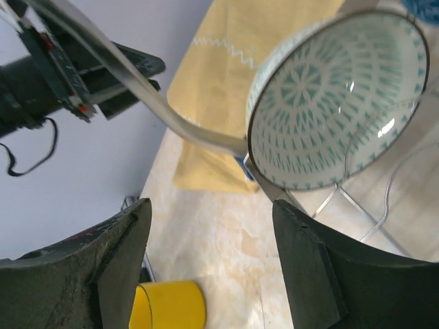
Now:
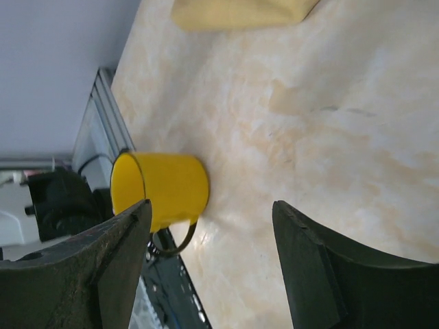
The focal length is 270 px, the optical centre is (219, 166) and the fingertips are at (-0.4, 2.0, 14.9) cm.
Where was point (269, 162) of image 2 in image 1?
[244, 293]
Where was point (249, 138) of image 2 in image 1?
[230, 271]
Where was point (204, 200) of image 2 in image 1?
[202, 322]
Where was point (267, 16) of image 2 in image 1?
[233, 187]
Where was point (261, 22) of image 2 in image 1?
[230, 190]
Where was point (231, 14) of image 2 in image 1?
[211, 183]
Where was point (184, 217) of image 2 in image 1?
out of view
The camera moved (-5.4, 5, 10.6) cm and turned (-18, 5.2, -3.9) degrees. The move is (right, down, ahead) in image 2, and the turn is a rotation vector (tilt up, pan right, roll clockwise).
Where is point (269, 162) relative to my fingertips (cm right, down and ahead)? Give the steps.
Same point in image 1: (244, 293)
Lens distortion: small
With the camera's turn undone = (244, 293) rotated by (18, -5.2, 3.9) degrees = (213, 200)
Parallax in x = 213 − 269 = -56 px
Pixels from centre = 213 − 219 = -6 px
Depth = (focal length × move right − pixels from centre × move ahead) / parallax = (270 × (-5.4) − (-6) × 10.6) / (-56) = (-1458 − (-63.6)) / (-56) = -1394.4 / (-56) = 24.9 cm
Right of the camera = (x − centre x) × depth / focal length = (269 − 219) × 24.9 / 270 = 4.6 cm
Down from the camera = (y − centre y) × depth / focal length = (162 − 166) × 24.9 / 270 = -0.4 cm
From the fingertips = (right, down, depth) − fingertips = (4.6, -0.4, 24.9) − (-0.4, 2.0, 14.9) = (5.0, -2.4, 10.0) cm
Between the fingers? no
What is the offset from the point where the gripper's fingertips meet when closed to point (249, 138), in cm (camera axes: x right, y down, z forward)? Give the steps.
Same point in image 1: (230, 271)
Lens distortion: small
With the camera's turn undone = (230, 271) rotated by (18, -5.2, 3.9) degrees = (201, 181)
Parallax in x = 201 − 249 = -48 px
Pixels from centre = 201 − 219 = -18 px
Depth = (focal length × move right − pixels from centre × move ahead) / parallax = (270 × (-5.4) − (-18) × 10.6) / (-48) = (-1458 − (-190.8)) / (-48) = -1267.2 / (-48) = 26.4 cm
Right of the camera = (x − centre x) × depth / focal length = (249 − 219) × 26.4 / 270 = 2.9 cm
Down from the camera = (y − centre y) × depth / focal length = (138 − 166) × 26.4 / 270 = -2.7 cm
From the fingertips = (right, down, depth) − fingertips = (2.9, -2.7, 26.4) − (-0.4, 2.0, 14.9) = (3.3, -4.7, 11.5) cm
Between the fingers? no
